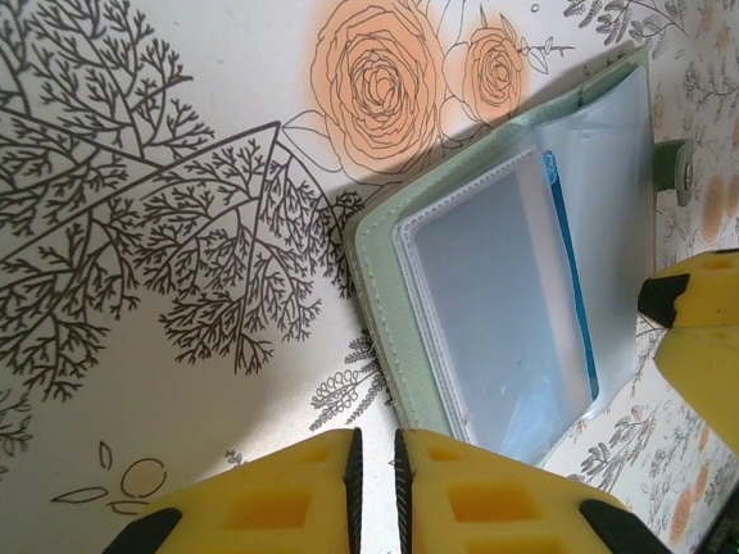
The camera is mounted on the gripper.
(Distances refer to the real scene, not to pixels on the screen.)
how far between point (667, 339) and point (3, 441)
Tell me briefly.
About 6.9 inches.
Looking at this photo, is point (3, 441) or point (444, 260) farther from where the picture was taken? Tell me briefly.
Point (444, 260), it's more distant.
Find the distance between point (667, 339) and the camera. Tell me briefly.
Estimated at 6.4 inches.
In this picture, how far from the camera is point (629, 268)? Tell me briefly.
Point (629, 268) sits about 7.7 inches away.
Depth of point (529, 400) from the viewer? Tell me briefly.
Roughly 5.8 inches from the viewpoint.
